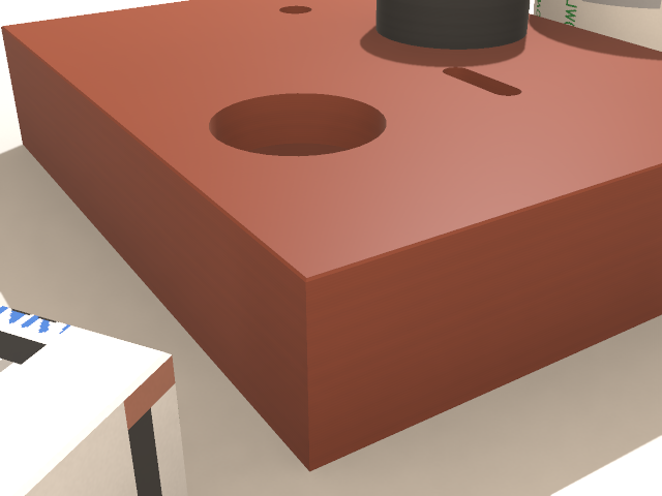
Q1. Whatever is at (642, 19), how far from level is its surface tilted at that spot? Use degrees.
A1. 87 degrees.

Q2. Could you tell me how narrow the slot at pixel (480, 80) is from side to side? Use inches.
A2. 0.3 inches.

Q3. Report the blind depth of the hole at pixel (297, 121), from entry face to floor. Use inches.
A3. 0.6 inches.

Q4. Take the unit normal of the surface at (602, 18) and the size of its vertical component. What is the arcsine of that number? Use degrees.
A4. 3 degrees.

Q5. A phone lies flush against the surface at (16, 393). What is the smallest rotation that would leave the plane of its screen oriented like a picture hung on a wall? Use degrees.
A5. 90 degrees.

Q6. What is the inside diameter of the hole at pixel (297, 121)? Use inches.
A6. 1.7 inches.

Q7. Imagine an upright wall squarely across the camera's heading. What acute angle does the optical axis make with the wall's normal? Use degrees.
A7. 29 degrees.

